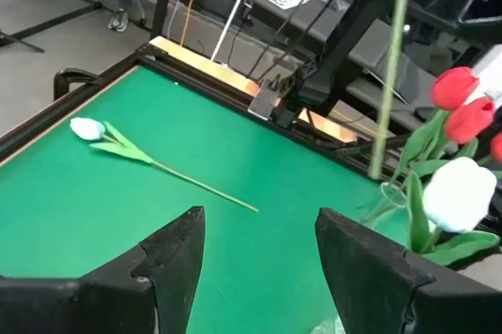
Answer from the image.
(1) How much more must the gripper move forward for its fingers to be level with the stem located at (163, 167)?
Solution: approximately 39 cm
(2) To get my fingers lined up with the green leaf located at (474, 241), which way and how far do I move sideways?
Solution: 14 cm right
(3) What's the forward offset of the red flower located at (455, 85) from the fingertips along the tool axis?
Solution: approximately 21 cm
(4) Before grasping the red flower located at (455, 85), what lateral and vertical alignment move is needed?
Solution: 22 cm right, then 3 cm up
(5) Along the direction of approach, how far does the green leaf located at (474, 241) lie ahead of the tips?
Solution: approximately 7 cm
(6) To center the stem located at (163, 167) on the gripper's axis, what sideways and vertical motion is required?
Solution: 12 cm left, then 12 cm down
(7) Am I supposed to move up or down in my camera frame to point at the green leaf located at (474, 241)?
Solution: down
